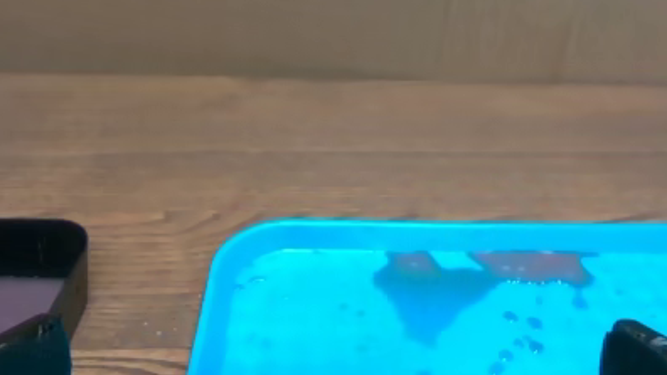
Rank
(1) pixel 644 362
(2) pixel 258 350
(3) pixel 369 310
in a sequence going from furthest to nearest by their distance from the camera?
(3) pixel 369 310
(2) pixel 258 350
(1) pixel 644 362

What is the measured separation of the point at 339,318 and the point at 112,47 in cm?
44.0

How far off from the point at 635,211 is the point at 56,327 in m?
0.434

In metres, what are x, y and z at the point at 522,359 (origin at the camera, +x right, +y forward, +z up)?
(0.102, 0.298, -0.092)

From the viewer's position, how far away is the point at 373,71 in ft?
2.025

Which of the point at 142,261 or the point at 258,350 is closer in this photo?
the point at 258,350

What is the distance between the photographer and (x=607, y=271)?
14.12 inches

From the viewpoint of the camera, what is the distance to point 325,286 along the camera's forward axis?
33.6 centimetres

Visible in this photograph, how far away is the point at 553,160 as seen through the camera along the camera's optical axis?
0.483 metres

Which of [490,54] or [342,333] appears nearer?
[342,333]

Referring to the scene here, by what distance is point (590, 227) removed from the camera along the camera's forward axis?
38.0cm

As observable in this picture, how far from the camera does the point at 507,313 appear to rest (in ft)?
1.067

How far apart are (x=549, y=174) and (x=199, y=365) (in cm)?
32.9

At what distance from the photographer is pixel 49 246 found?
32.0 centimetres

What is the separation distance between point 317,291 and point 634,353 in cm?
25.5

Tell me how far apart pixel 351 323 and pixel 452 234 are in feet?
0.338

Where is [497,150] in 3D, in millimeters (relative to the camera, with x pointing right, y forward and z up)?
(149, 493, 34)

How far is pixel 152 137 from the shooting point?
1.597ft

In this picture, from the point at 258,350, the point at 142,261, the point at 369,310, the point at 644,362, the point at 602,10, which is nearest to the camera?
the point at 644,362

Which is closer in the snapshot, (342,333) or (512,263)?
(342,333)

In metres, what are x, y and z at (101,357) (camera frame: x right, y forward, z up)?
(-0.121, 0.292, -0.089)

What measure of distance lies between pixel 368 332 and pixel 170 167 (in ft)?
0.740

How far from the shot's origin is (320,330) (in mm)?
309
